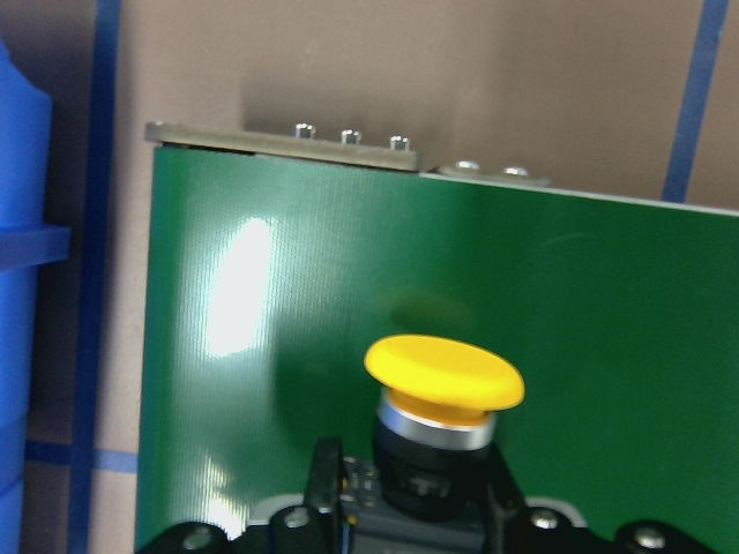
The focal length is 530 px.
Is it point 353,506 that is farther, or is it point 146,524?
point 146,524

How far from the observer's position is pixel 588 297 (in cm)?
16.0

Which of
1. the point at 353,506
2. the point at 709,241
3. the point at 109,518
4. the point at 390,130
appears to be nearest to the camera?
the point at 353,506

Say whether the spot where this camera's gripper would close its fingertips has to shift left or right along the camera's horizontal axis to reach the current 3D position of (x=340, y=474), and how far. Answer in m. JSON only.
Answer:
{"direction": "left", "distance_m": 0.021}

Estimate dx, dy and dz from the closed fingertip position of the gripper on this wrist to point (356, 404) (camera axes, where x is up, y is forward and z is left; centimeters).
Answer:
(1.9, 0.5, 1.8)

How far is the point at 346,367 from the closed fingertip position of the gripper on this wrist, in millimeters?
37

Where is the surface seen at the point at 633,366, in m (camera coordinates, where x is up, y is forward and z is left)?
(-0.028, 0.164, -0.079)

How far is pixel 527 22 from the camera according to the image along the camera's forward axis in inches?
8.30

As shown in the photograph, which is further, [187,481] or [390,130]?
[390,130]

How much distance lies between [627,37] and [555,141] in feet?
0.158

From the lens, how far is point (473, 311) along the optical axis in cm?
16.1

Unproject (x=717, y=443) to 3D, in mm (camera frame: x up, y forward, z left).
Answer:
(-53, 168, -108)

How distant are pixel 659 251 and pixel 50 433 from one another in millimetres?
257

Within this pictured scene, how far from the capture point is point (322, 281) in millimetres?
159

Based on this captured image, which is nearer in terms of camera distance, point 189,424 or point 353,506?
point 353,506

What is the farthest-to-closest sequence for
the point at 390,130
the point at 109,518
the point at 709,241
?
the point at 109,518, the point at 390,130, the point at 709,241

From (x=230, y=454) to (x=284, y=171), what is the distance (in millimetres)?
90

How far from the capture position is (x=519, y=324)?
0.162 m

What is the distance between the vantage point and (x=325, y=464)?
14.0cm

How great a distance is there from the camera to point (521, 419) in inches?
6.55

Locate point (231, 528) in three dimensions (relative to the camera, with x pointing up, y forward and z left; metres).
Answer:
(-0.081, 0.172, 0.046)

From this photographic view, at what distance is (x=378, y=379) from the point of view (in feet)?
0.495

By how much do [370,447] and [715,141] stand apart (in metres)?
0.186

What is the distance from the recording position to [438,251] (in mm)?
158

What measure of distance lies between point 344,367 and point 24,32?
0.188 metres

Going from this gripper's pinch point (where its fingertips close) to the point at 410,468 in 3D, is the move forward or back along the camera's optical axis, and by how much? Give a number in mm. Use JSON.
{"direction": "back", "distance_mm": 21}

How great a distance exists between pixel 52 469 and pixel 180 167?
0.575ft
